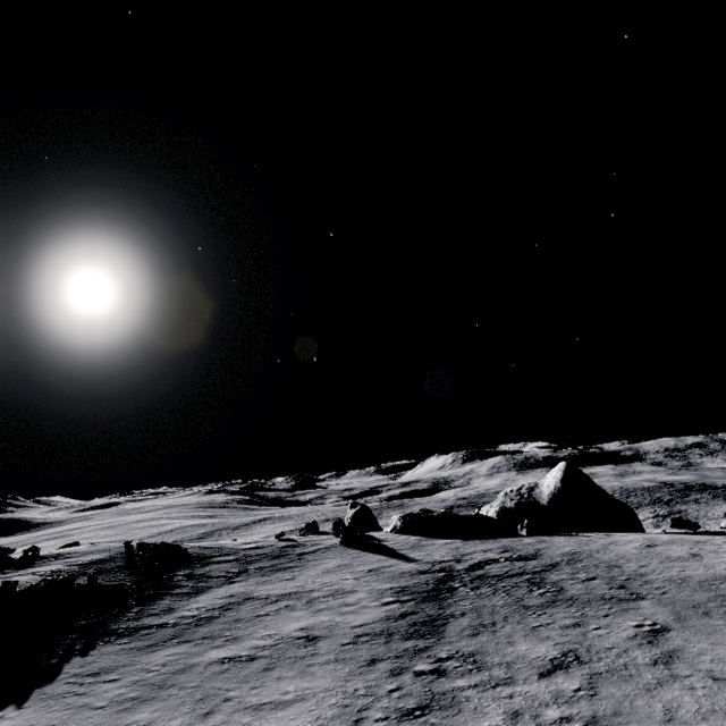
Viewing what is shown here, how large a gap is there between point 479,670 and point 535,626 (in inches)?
144

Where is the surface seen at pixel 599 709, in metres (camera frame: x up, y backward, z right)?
(-8.08, -8.46, 5.51)

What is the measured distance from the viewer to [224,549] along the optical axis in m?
28.2

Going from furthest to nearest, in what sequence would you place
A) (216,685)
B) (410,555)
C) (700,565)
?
1. (410,555)
2. (700,565)
3. (216,685)

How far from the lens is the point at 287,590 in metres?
18.6

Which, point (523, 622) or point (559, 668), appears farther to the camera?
point (523, 622)

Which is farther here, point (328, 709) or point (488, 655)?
point (488, 655)

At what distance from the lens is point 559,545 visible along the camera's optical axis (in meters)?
23.2

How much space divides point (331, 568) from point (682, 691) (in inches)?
651

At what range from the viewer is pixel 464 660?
1109 centimetres

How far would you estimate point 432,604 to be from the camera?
51.1 ft

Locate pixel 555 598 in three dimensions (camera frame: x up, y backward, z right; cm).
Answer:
(-978, -1508, 799)

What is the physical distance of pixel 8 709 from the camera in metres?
10.7

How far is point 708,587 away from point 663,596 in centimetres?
227

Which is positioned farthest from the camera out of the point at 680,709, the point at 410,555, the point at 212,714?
the point at 410,555

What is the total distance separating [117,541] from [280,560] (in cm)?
7037

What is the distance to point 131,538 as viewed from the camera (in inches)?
3014

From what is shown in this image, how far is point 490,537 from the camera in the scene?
30625mm

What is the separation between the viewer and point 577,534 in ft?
92.2

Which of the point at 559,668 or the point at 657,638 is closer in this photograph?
the point at 559,668

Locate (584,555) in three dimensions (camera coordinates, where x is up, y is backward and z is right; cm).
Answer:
(-1088, -2053, 1254)

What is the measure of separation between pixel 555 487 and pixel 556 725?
31.0 meters

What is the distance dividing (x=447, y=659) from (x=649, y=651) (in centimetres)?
587
